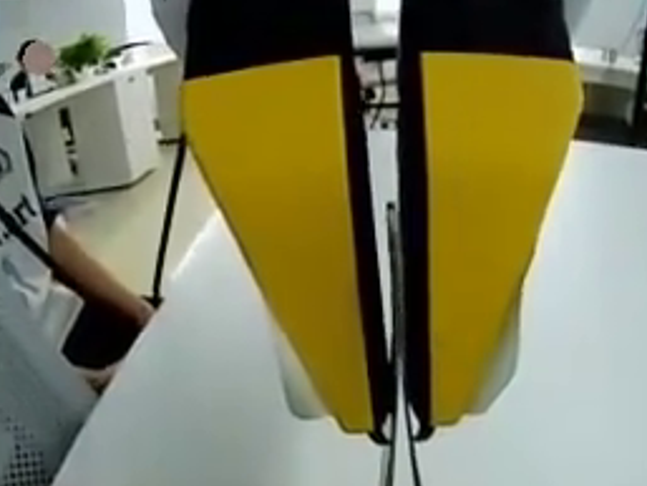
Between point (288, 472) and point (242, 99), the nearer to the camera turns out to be point (242, 99).
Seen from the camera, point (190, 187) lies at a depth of 3.00m.
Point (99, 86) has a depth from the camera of 2.99m.
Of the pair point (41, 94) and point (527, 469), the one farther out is point (41, 94).
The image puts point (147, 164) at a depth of 3.40m.
